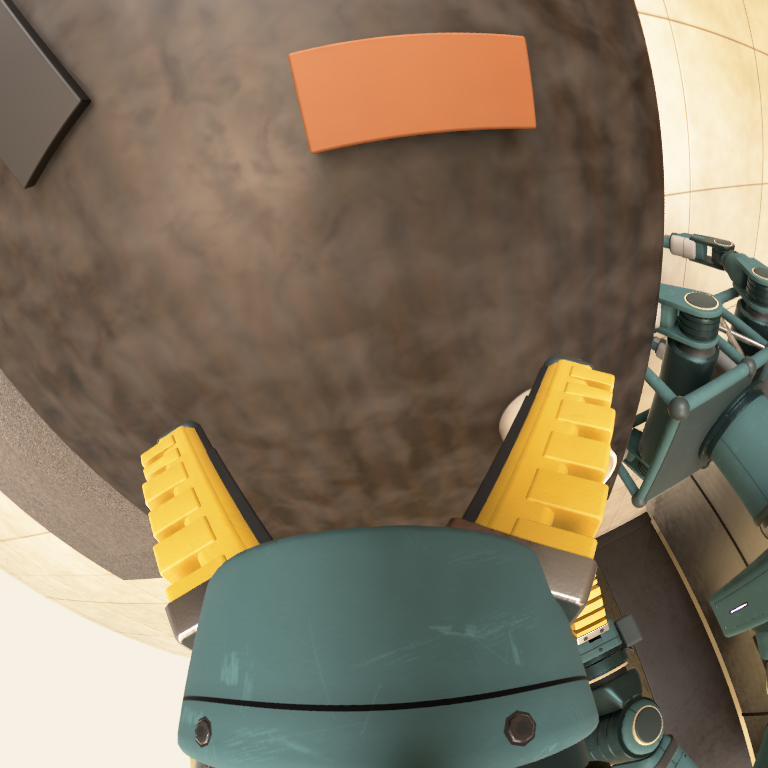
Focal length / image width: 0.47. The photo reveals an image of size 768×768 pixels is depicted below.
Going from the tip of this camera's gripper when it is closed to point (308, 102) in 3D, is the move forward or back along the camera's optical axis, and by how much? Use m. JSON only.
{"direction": "forward", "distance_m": 0.021}

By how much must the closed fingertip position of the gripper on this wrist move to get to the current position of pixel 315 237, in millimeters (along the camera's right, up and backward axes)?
(-41, 110, -101)

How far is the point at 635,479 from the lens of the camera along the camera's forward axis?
1.556 meters

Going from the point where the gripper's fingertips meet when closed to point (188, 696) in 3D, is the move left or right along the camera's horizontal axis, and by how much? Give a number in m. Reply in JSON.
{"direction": "left", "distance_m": 0.022}

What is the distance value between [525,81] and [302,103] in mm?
123

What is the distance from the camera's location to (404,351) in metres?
0.284

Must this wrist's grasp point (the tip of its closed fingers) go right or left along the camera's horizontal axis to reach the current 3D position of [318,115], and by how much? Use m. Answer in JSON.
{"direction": "left", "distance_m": 0.029}

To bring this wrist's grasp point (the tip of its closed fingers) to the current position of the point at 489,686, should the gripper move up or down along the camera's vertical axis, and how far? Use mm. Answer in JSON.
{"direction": "down", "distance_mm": 17}

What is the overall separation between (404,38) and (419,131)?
55 millimetres

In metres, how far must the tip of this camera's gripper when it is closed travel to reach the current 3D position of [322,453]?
0.240

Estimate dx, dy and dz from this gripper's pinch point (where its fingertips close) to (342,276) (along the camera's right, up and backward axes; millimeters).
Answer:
(-24, 89, -121)

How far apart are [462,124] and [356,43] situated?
0.072m

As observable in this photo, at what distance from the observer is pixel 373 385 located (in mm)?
301

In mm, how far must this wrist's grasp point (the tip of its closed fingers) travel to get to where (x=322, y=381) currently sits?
180

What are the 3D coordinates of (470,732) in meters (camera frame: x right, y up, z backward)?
(0.008, -0.033, -0.022)

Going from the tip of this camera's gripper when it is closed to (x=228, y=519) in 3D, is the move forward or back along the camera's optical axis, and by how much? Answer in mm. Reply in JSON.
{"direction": "back", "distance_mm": 47}

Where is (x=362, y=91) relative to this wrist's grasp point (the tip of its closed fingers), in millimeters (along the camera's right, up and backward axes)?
(-7, 162, -21)

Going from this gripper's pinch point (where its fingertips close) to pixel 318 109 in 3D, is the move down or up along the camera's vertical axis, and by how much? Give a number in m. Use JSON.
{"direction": "up", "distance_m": 0.153}

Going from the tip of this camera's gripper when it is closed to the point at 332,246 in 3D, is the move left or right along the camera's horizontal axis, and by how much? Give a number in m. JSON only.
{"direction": "left", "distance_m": 0.030}

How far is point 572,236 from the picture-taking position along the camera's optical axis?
0.237 m
